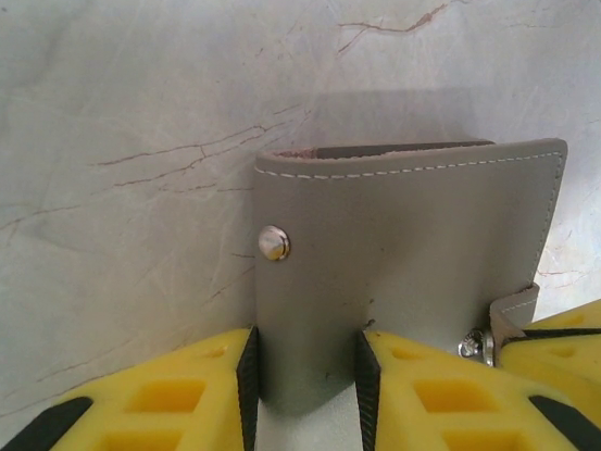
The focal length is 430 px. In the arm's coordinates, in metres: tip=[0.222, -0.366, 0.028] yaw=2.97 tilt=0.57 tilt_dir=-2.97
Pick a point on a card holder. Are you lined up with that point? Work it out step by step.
Card holder: at (411, 255)
Spot straight below the gripper: (309, 353)
Error right in the picture ≈ 0.021 m
Error up in the picture ≈ 0.021 m
Picture right, in the arm's axes = (cos(yaw), sin(yaw)) = (cos(2.97), sin(2.97)) = (-0.985, 0.171)
Picture up, in the arm's axes = (-sin(yaw), cos(yaw)) = (-0.171, -0.985)
Move = error right · picture right + error up · picture up = 0.021 · (-0.985, 0.171) + 0.021 · (-0.171, -0.985) = (-0.024, -0.017) m
New position = tip + move = (0.222, -0.366) + (-0.024, -0.017) = (0.198, -0.383) m
Distance to move = √((-0.024)² + (-0.017)²) = 0.029 m
Lined up (within 0.02 m)? 0.029 ≥ 0.02, so no
